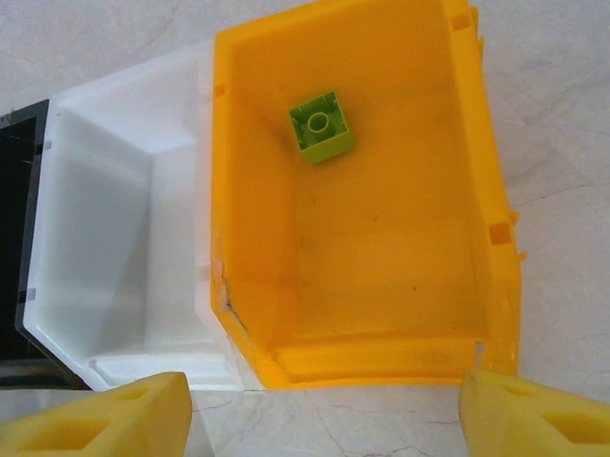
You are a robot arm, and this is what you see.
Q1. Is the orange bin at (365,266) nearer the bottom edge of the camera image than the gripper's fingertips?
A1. no

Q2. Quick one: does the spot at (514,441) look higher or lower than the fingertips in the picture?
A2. lower

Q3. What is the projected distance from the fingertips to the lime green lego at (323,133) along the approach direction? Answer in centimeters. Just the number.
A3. 17

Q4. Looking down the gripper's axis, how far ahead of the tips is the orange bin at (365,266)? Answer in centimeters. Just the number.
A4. 13

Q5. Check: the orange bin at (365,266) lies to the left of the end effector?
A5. no

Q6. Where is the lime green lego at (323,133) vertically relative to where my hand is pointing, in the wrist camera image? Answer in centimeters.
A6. up 3

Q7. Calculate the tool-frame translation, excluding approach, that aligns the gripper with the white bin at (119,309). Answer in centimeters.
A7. left 13, down 8

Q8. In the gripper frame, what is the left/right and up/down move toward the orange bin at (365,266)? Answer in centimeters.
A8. right 3, down 4

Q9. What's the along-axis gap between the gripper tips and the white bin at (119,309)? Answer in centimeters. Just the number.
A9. 14

